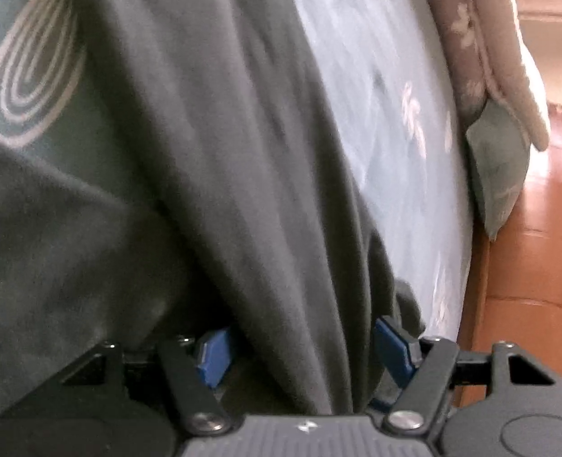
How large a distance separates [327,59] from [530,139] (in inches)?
37.00

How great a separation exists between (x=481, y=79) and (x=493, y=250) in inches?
21.03

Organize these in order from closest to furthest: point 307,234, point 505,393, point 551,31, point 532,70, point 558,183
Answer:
point 505,393 → point 307,234 → point 532,70 → point 558,183 → point 551,31

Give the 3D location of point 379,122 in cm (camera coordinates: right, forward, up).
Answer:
(9.2, 30.0, 10.1)

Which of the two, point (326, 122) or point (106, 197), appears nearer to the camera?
point (106, 197)

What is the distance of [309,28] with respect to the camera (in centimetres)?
20.1

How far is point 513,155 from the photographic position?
0.77 m

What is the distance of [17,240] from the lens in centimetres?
7.2

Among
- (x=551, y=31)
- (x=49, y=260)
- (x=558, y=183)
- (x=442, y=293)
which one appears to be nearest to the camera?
(x=49, y=260)

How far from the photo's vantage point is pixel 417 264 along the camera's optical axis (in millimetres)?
406

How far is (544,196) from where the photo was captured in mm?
959

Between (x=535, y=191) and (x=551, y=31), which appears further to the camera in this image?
(x=551, y=31)

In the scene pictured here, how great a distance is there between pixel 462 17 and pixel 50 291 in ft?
2.93

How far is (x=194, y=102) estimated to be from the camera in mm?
111

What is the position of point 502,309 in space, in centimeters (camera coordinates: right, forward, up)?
(63.7, 80.9, -23.2)

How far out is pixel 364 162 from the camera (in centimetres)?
26.8

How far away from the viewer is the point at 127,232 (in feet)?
0.34

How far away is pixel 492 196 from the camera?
841mm

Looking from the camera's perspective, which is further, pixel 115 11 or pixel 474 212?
pixel 474 212

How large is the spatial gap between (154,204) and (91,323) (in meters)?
0.05

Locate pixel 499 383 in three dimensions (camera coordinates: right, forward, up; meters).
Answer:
(0.052, 0.062, -0.037)

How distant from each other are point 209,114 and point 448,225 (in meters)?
0.59
